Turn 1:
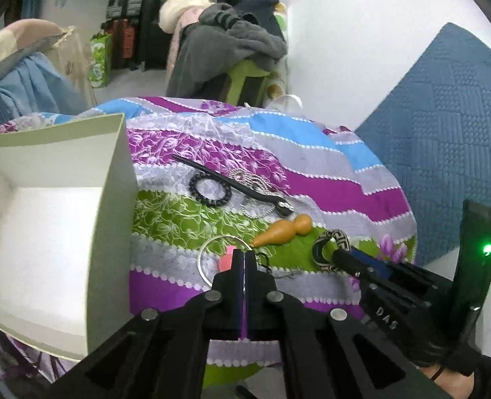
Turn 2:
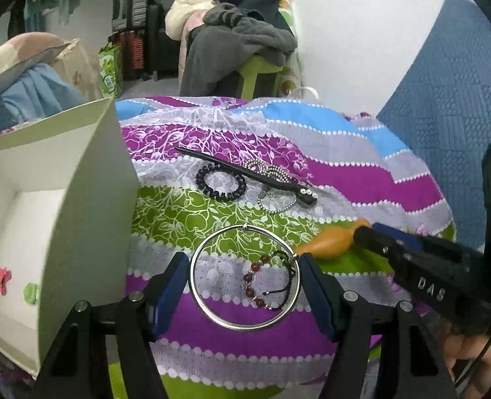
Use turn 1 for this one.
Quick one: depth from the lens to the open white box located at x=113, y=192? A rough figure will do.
The estimated depth of the open white box located at x=113, y=192 from the camera is 5 in.
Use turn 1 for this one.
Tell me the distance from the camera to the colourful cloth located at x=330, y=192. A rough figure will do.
The z-distance from the camera to the colourful cloth located at x=330, y=192 is 13 in.
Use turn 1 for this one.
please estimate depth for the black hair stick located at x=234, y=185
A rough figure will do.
From the lens, the black hair stick located at x=234, y=185 is about 10 in away.
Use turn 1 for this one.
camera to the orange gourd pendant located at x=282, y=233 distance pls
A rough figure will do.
Along the camera's viewing axis, the orange gourd pendant located at x=282, y=233 is 9 in out.
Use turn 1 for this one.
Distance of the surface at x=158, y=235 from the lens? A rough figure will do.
The distance between the lens and the surface at x=158, y=235 is 8 in.
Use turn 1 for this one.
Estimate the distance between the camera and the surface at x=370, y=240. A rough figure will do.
Measured from the camera, the surface at x=370, y=240 is 11 in away.
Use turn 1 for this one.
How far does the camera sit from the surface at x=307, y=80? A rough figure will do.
The range from the camera to the surface at x=307, y=80 is 26 in.
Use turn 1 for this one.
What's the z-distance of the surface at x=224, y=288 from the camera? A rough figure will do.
The depth of the surface at x=224, y=288 is 3 in.
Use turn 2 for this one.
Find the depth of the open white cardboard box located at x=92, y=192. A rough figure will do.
Looking through the camera, the open white cardboard box located at x=92, y=192 is about 4 in away.
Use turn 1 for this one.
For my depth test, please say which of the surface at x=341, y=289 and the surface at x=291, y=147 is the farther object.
From the camera's viewpoint, the farther of the surface at x=341, y=289 and the surface at x=291, y=147 is the surface at x=291, y=147.
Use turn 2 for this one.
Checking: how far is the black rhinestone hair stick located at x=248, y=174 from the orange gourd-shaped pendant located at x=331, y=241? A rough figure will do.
distance from the black rhinestone hair stick located at x=248, y=174 to the orange gourd-shaped pendant located at x=331, y=241 is roughly 4 in
